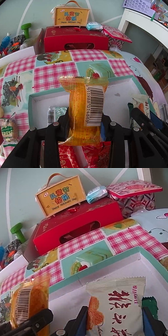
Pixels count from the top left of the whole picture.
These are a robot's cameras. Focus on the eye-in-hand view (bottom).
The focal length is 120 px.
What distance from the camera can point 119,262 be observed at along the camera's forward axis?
0.694ft

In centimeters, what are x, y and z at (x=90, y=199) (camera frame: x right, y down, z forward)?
(1.6, -21.7, 48.5)

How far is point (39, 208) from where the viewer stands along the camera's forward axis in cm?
61.2

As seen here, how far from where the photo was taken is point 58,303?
8.47 inches

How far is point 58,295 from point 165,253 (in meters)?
0.22

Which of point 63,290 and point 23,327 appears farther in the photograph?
point 63,290

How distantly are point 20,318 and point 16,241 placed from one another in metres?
0.59

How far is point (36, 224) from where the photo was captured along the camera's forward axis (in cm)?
64.8

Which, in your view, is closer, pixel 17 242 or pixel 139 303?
pixel 139 303

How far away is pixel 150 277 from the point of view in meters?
0.17

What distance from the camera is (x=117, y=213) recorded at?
1.390ft

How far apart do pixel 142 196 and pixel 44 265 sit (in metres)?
0.46

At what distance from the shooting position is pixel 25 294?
0.451ft

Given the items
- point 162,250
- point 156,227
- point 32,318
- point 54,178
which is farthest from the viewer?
point 54,178

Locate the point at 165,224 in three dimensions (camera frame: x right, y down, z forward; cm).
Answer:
(19.5, -7.8, 25.9)

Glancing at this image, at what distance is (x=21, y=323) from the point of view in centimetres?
10.9

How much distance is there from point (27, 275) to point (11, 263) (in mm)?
130
